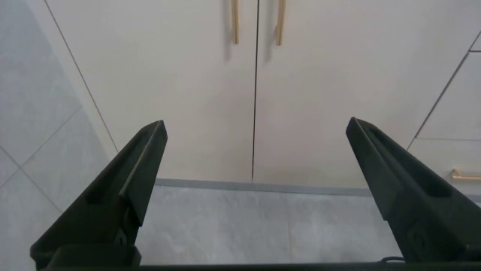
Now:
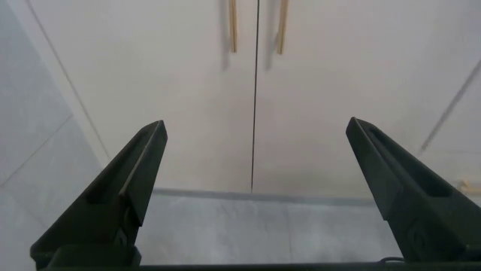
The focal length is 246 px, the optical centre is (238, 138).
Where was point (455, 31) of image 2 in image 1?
[443, 23]
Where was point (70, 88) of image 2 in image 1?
[80, 79]
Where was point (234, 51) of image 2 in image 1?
[235, 42]
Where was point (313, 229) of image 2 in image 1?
[311, 218]
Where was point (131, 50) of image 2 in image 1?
[139, 43]
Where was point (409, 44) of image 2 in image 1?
[400, 35]
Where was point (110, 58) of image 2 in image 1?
[118, 50]
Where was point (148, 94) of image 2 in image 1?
[154, 85]
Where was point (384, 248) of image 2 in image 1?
[380, 235]
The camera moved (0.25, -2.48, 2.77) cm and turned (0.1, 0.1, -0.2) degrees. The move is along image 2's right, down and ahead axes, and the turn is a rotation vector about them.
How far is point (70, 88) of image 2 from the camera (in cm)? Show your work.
Match in image 1: (80, 79)
Lens distortion: small
With the camera's turn undone = (80, 79) rotated by (-0.1, -0.1, 0.2) degrees = (80, 79)
Shift in x = 80 - 70 = 10 px
Pixels from centre = 80 - 238 = -158 px
Depth = (focal length · move right - pixels from centre · move ahead) / shift = (246 · 0.25 - (-158) · 2.77) / 10 = (61.5 - (-437.66)) / 10 = 499.16 / 10 = 49.9 cm
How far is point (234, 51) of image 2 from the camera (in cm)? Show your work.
Match in image 1: (235, 42)
Lens distortion: small
With the camera's turn undone = (235, 42) rotated by (-0.1, -0.1, 0.2) degrees = (235, 42)
Shift in y = 42 - 51 = -9 px, too small to triangulate
Estimated depth ≈ 43.3 cm
